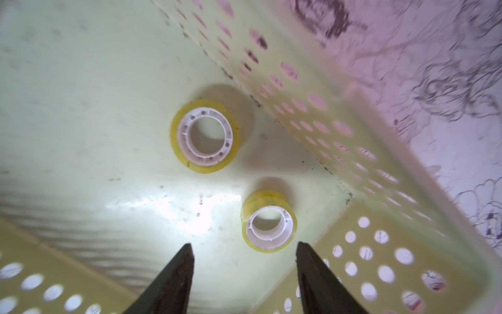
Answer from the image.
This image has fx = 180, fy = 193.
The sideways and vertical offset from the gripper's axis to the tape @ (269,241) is 1.8 cm to the right and 3.6 cm down.
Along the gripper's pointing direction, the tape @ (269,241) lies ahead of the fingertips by 3.8 cm.
